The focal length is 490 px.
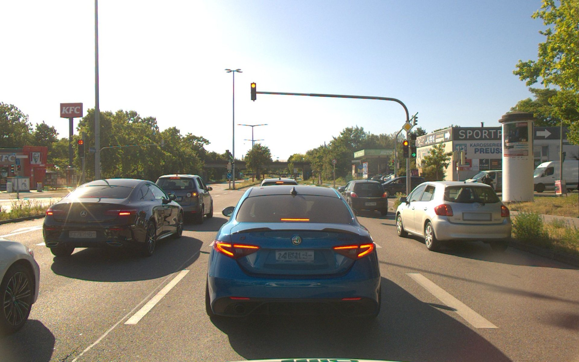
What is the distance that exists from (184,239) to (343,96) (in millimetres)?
14728

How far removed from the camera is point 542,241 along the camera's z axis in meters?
10.7

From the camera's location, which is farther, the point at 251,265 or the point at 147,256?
the point at 147,256

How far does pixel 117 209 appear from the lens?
8609 millimetres

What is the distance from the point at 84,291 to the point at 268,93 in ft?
62.6

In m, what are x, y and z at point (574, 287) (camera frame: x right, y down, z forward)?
(4.13, 1.53, 7.17)

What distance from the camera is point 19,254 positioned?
4.82 m

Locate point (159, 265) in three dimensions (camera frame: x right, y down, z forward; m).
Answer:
(-2.35, 1.45, 8.50)

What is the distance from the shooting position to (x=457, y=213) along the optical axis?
10.2 metres

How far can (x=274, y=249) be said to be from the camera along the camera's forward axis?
4.60m

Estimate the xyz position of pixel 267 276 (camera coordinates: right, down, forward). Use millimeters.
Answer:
(-253, 877, 4547)

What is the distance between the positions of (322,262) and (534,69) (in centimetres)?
2377

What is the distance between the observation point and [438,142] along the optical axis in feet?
199

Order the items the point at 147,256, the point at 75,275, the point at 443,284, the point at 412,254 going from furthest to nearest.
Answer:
1. the point at 412,254
2. the point at 147,256
3. the point at 75,275
4. the point at 443,284

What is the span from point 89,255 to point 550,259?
915cm

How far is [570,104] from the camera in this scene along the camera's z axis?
17436 millimetres

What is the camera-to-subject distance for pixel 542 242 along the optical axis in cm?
1071

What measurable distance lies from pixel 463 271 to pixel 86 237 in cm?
649

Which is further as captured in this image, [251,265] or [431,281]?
[431,281]

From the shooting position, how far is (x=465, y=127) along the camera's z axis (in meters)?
55.6

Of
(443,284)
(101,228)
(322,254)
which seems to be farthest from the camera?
(101,228)

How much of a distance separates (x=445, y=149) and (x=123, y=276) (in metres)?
54.7

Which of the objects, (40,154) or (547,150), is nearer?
(547,150)
